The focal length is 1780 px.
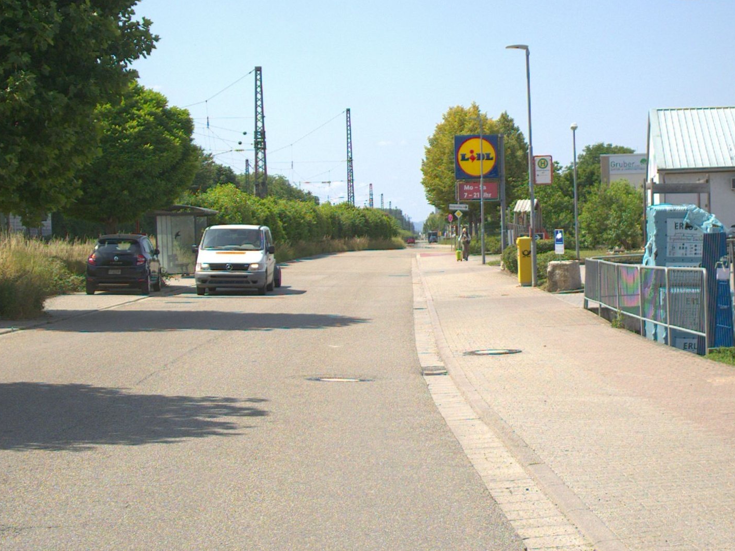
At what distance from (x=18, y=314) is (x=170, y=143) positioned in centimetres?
1658

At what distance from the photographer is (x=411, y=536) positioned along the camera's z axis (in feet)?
30.8

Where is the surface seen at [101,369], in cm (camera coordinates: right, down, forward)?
(-316, 111, 2118)

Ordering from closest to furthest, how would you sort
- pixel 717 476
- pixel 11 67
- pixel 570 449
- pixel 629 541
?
pixel 629 541 → pixel 717 476 → pixel 570 449 → pixel 11 67

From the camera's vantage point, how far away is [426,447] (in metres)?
13.4

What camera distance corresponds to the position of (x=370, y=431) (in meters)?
14.5

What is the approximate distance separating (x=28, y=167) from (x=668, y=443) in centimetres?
2094

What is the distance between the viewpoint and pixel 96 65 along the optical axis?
34.0 metres

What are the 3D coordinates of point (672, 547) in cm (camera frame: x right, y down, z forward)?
(148, 131, 861)

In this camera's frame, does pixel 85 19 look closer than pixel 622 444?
No

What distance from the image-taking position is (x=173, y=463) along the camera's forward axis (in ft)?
40.5

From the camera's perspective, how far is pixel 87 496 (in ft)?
35.4

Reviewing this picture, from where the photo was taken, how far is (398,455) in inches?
507

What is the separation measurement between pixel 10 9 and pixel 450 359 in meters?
12.6

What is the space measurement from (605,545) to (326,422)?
21.8 ft

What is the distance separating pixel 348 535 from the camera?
370 inches

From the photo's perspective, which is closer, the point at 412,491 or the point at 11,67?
the point at 412,491

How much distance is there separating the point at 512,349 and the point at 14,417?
10074 millimetres

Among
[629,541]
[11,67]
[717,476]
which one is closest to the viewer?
[629,541]

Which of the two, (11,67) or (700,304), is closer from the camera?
(700,304)

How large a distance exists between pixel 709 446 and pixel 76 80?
882 inches

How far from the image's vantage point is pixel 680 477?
1108 cm

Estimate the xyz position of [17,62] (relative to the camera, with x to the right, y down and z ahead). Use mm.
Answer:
(-6324, -3829, 32124)
